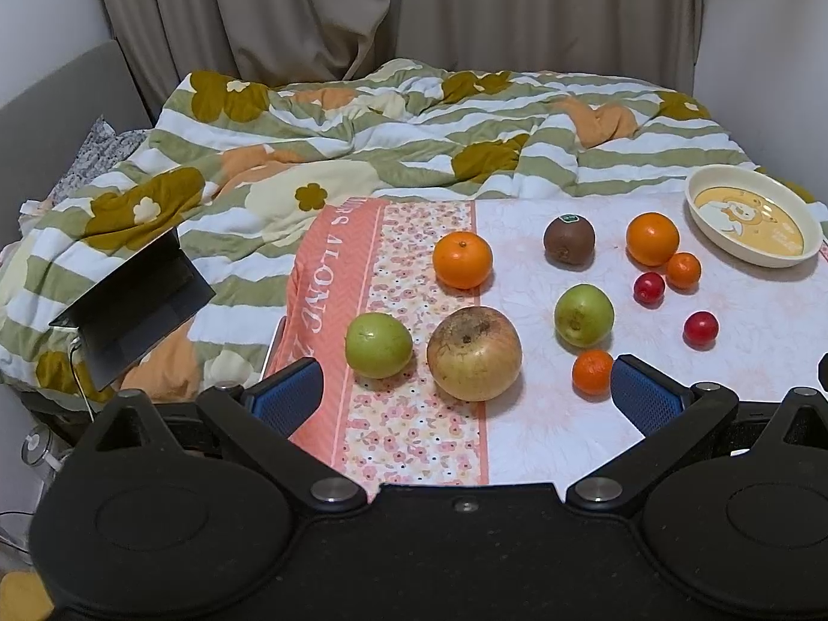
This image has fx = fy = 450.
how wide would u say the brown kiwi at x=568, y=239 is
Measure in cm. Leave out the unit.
5.5
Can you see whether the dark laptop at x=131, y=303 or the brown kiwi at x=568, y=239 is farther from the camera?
dark laptop
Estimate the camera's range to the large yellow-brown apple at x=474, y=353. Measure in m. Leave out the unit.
0.310
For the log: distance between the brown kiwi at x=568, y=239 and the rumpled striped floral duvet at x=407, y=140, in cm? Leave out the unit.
68.3
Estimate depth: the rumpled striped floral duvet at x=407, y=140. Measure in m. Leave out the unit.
1.026
